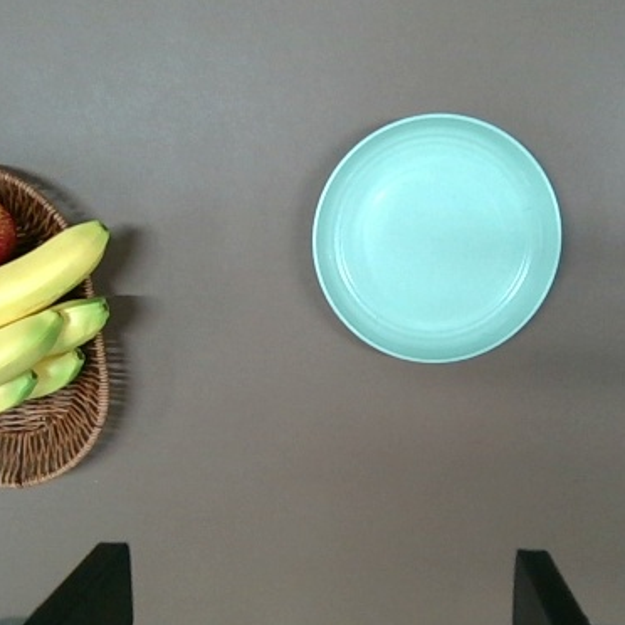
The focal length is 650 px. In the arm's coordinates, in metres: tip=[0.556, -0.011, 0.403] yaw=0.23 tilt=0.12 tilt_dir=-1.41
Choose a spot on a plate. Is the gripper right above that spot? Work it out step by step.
Plate: at (435, 239)
Where the gripper would land: (356, 316)
Error right in the image ~ 0.067 m
Error up in the image ~ 0.062 m
Image right, in the arm's axes = (cos(yaw), sin(yaw)) = (cos(0.23), sin(0.23)) = (0.974, 0.228)
Image up, in the arm's axes = (-sin(yaw), cos(yaw)) = (-0.228, 0.974)
Move = error right * image right + error up * image up = 0.067 * (0.974, 0.228) + 0.062 * (-0.228, 0.974) = (0.051, 0.076) m
New position = tip + move = (0.556, -0.011) + (0.051, 0.076) = (0.607, 0.065) m
Distance to move = sqrt(0.051**2 + 0.076**2) = 0.092 m
Lined up (within 0.02 m)? 0.092 >= 0.02, so no
